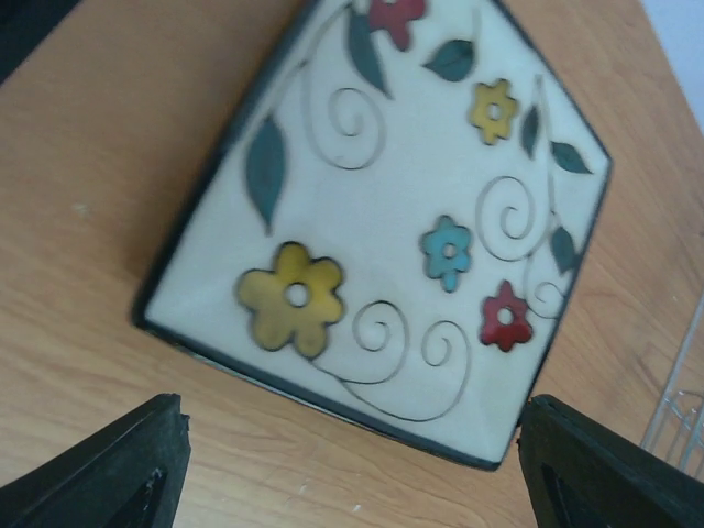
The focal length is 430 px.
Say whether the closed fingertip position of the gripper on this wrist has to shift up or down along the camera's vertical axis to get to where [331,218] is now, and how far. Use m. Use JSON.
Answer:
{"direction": "up", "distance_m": 0.055}

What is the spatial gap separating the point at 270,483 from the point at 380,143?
16.1 centimetres

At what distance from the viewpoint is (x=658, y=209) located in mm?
347

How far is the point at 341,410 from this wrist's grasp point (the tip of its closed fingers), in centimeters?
9.3

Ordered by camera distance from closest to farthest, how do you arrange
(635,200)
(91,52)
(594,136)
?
(91,52)
(594,136)
(635,200)

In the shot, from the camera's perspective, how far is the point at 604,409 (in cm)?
32.8

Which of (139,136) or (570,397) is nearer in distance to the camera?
(139,136)

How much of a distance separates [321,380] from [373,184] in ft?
0.291

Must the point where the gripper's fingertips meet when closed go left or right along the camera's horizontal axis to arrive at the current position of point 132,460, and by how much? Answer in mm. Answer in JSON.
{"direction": "left", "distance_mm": 38}

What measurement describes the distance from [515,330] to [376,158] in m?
0.128

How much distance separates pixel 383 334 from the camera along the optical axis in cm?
20.2

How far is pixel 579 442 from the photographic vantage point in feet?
0.229

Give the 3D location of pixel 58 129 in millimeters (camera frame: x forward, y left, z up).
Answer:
(143, 97, 46)

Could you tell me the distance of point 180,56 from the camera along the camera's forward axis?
160mm

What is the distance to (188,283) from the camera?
0.491ft

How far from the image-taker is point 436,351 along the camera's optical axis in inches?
8.67

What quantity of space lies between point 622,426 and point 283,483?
11.51 inches

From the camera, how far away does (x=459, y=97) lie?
21.7 cm

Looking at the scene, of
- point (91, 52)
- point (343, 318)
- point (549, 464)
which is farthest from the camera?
point (343, 318)

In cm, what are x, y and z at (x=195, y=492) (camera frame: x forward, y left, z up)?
(17.6, 6.3, -9.4)

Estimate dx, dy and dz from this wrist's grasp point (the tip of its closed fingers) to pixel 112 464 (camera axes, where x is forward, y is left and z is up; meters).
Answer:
(-0.029, 0.038, 0.004)

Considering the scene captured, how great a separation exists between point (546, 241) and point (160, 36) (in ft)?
0.730

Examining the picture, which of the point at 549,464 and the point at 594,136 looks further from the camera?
the point at 594,136

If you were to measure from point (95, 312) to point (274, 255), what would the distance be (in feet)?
0.221

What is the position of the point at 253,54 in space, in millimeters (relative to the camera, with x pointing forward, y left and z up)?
(174, 39, 86)

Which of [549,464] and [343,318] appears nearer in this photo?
[549,464]

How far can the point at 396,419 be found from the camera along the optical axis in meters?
0.201
